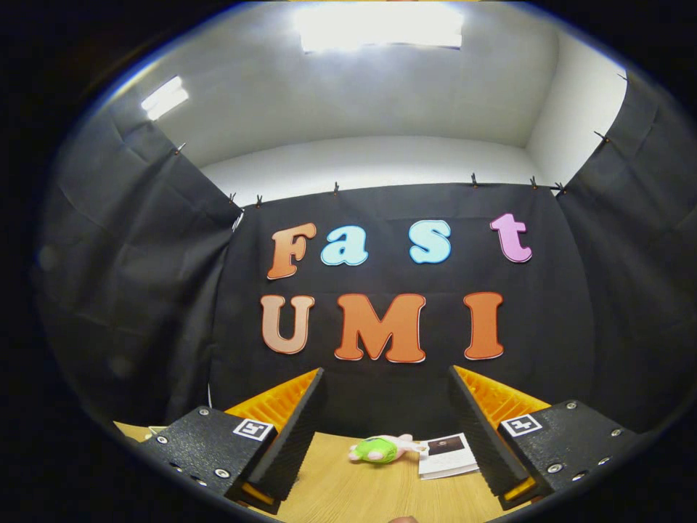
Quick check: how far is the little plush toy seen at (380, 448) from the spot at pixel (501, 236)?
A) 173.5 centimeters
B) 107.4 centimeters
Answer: B
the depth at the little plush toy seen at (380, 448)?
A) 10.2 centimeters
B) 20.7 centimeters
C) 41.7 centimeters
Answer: C
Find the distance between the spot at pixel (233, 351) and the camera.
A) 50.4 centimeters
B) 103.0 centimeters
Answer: B
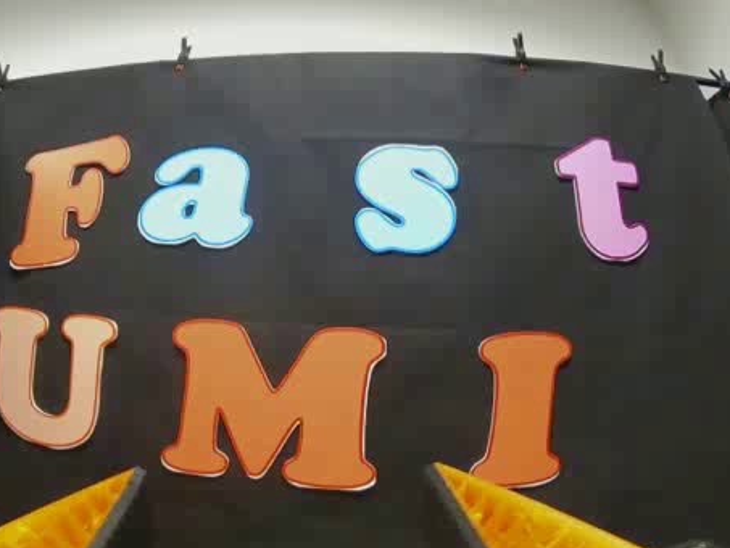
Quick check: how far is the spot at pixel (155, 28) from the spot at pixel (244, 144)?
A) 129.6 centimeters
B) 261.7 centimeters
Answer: A
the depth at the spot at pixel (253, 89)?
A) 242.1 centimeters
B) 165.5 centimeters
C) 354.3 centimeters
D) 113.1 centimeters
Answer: D
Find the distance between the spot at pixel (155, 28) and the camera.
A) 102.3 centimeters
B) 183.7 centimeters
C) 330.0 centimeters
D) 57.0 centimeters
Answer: B
